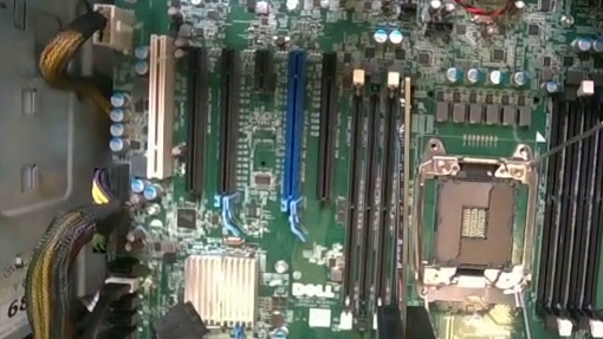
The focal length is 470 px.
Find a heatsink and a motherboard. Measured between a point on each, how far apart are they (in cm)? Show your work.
Heatsink: at (220, 281), depth ≈ 29.0 cm
Motherboard: at (341, 151), depth ≈ 29.3 cm
Offset across the image ≈ 11.1 cm
Depth offset = 29.3 - 29.0 = 0.3 cm
Distance = sqrt(offset across the image^2 + depth offset^2) = sqrt(11.1^2 + 0.3^2) = 11.1 cm
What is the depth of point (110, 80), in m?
0.289
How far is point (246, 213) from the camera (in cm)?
29.6
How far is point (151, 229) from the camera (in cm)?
29.6
